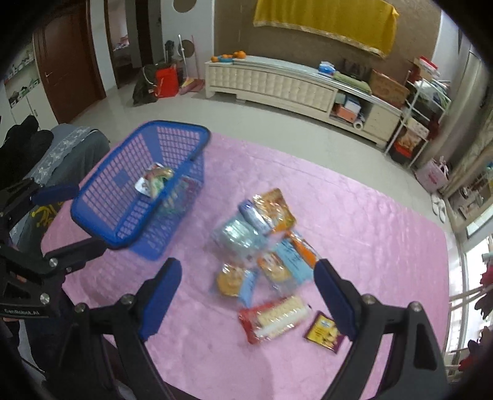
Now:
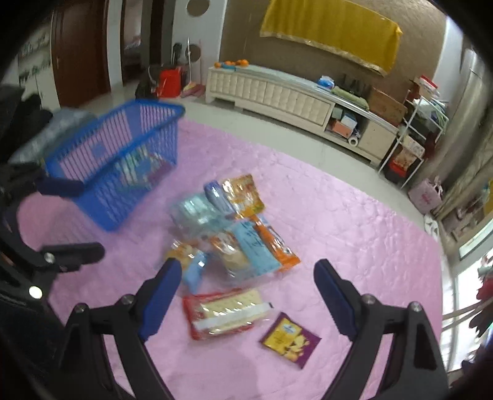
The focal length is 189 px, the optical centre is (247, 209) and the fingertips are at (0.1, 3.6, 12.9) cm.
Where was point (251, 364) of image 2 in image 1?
[298, 356]
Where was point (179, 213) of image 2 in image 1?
[224, 238]
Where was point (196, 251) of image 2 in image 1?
[244, 271]
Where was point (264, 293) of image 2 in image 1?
[304, 297]
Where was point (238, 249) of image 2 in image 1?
[282, 266]
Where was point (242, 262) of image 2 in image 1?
[286, 276]
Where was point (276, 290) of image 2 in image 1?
[313, 293]
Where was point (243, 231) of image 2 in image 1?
[283, 249]
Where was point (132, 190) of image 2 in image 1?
[169, 215]
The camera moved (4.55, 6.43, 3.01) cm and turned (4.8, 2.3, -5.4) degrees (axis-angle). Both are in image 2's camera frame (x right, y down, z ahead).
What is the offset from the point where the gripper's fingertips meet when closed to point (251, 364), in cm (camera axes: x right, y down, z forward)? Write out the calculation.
Match in image 1: (298, 356)
Lens distortion: too large to triangulate
Depth: about 18.3 cm
Right of the camera: about 0.4 cm
Down from the camera: about 20.2 cm
From the fingertips = (right, down, depth) - fingertips = (0.4, 20.2, 18.3) - (0.1, 3.6, 12.9) = (0.3, 16.6, 5.4) cm
Between the fingers? no
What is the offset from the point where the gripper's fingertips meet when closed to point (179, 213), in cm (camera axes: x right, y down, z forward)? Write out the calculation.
Match in image 1: (224, 238)
Lens distortion: small
With the camera's turn undone = (224, 238) rotated by (-4.8, -2.3, 5.4) degrees = (212, 252)
Disparity in y = 252 - 213 = 39 px
Pixels from centre = 252 - 209 = 43 px
Depth = (focal length * move down - pixels from centre * move ahead) / disparity = (189 * 6.43 - 43 * 3.01) / 39 = (1215.27 - 129.43) / 39 = 1085.84 / 39 = 27.8 cm
Right of the camera: about -10.5 cm
Down from the camera: about 0.7 cm
From the fingertips = (right, down, depth) - fingertips = (-10.5, 0.7, 27.8) - (0.1, 3.6, 12.9) = (-10.6, -2.9, 14.9) cm
Between the fingers? no
